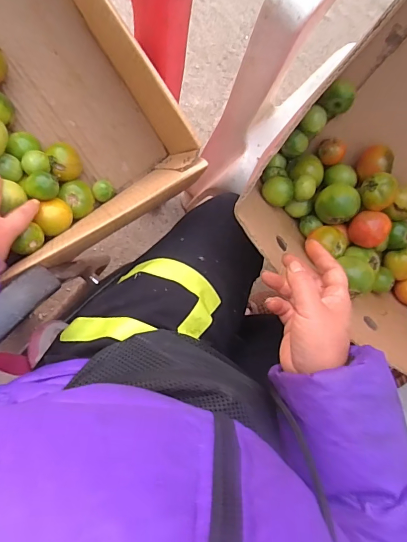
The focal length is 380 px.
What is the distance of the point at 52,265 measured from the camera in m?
0.43

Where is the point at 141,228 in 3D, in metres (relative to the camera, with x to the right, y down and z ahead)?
(-0.164, -0.110, 1.009)

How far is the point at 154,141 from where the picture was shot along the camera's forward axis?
568mm

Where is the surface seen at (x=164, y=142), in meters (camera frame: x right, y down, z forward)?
(-0.057, -0.189, 0.569)

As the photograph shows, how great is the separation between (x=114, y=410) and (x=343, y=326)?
0.21 meters

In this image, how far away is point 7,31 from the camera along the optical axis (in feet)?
1.58

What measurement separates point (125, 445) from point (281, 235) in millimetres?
382

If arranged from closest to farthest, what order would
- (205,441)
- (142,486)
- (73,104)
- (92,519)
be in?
(92,519), (142,486), (205,441), (73,104)

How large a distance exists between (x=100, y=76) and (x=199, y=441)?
501 mm

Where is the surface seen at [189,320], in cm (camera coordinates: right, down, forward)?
(-1.7, 6.0, 46.4)

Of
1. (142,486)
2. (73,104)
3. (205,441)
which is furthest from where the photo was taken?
(73,104)

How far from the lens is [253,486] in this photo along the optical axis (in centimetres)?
19.1

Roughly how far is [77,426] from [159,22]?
17.18 inches

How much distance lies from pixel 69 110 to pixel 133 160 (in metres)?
0.11

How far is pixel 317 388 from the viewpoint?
309 millimetres

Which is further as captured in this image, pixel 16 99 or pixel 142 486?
pixel 16 99

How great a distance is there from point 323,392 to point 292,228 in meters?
0.28

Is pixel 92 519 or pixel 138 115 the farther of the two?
pixel 138 115

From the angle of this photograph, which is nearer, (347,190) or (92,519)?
(92,519)

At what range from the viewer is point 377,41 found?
1.626ft

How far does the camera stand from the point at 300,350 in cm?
33.6

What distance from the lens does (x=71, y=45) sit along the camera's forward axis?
51.0 centimetres

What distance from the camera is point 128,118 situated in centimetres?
55.5
